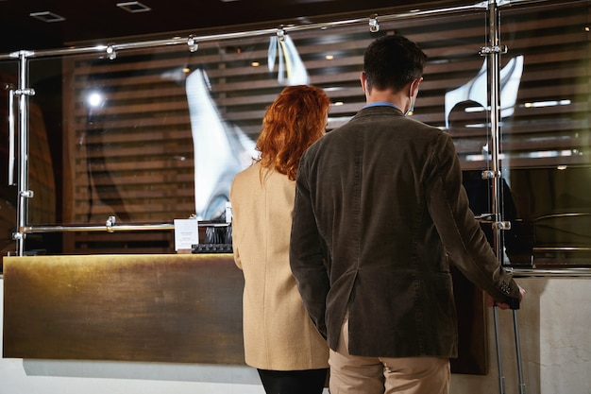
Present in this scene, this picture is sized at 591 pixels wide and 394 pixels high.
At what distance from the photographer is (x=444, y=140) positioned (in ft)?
6.15

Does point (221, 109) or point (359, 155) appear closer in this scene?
point (359, 155)

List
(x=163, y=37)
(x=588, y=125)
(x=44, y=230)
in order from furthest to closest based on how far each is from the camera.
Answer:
1. (x=163, y=37)
2. (x=44, y=230)
3. (x=588, y=125)

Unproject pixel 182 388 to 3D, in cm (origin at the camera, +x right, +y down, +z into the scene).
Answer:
(-53, 91, 349)

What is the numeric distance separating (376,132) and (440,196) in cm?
24

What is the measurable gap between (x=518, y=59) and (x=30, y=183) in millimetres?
2561

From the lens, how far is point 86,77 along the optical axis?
4055 mm

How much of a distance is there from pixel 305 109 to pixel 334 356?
81 cm

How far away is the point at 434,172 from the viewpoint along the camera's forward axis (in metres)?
1.86

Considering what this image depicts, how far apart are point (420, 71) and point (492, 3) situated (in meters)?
1.32

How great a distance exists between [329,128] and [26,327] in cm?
181

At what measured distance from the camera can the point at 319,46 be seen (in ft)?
12.2

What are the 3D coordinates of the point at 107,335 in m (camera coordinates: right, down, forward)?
(-0.88, 0.65, 3.45)

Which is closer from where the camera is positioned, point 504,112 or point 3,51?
point 504,112

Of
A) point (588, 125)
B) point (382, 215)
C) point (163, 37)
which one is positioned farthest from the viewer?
point (163, 37)

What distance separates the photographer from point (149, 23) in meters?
5.36

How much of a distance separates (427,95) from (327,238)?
163cm

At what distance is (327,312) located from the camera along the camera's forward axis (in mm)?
2027

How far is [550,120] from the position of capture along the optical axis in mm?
3146

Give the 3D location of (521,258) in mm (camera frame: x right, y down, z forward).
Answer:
(939, 255, 3057)

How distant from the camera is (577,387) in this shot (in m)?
2.92

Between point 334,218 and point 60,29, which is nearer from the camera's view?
point 334,218

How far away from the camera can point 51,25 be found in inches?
214
